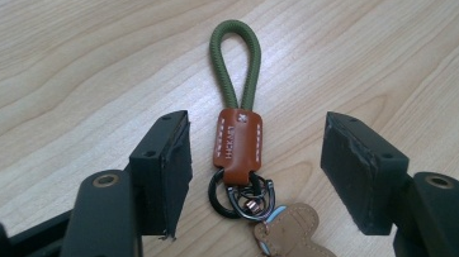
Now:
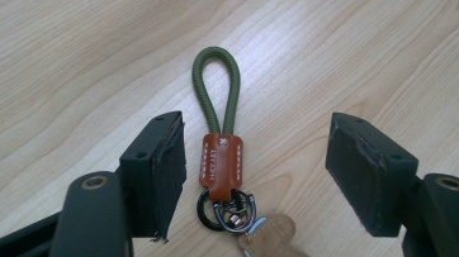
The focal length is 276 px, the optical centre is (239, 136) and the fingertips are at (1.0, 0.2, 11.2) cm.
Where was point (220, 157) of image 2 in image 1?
[238, 134]
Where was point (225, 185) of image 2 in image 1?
[242, 165]
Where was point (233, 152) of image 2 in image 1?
[253, 131]
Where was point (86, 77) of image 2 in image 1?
[90, 38]
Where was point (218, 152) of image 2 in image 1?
[236, 129]
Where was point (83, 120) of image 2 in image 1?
[82, 84]
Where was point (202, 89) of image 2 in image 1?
[220, 61]
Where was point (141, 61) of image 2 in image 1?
[153, 28]
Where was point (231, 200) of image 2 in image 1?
[248, 184]
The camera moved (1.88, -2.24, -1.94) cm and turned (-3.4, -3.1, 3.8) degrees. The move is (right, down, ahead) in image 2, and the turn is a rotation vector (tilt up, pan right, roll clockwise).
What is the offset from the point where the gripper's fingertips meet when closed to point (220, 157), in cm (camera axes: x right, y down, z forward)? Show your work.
Same point in image 1: (238, 134)
Lens distortion: small
Without the rotation = (238, 134) rotated by (3.4, 3.1, -3.8) degrees = (252, 117)
Shift in y = 117 - 157 = -40 px
Pixels from centre = 117 - 136 = -19 px
Depth = (focal length × move down - pixels from centre × move ahead) / shift = (276 × (-2.24) - (-19) × (-1.94)) / (-40) = (-618.24 - 36.86) / (-40) = -655.1 / (-40) = 16.4 cm
Right of the camera = (x - centre x) × depth / focal length = (220 - 239) × 16.4 / 276 = -1.1 cm
Down from the camera = (y - centre y) × depth / focal length = (157 - 136) × 16.4 / 276 = 1.2 cm
From the fingertips = (right, down, depth) - fingertips = (-1.1, 1.2, 16.4) - (1.0, 0.2, 11.2) = (-2.1, 1.0, 5.2) cm
Between the fingers? no
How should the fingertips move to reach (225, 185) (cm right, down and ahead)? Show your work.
Same point in image 1: (242, 165)
Lens distortion: small
Without the rotation = (242, 165) rotated by (3.4, 3.1, -3.8) degrees = (258, 148)
Shift in y = 148 - 185 = -37 px
Pixels from centre = 148 - 136 = 12 px
Depth = (focal length × move down - pixels from centre × move ahead) / shift = (276 × (-2.24) - 12 × (-1.94)) / (-37) = (-618.24 - (-23.28)) / (-37) = -594.96 / (-37) = 16.1 cm
Right of the camera = (x - centre x) × depth / focal length = (225 - 239) × 16.1 / 276 = -0.8 cm
Down from the camera = (y - centre y) × depth / focal length = (185 - 136) × 16.1 / 276 = 2.9 cm
From the fingertips = (right, down, depth) - fingertips = (-0.8, 2.9, 16.1) - (1.0, 0.2, 11.2) = (-1.8, 2.7, 4.9) cm
Between the fingers? no
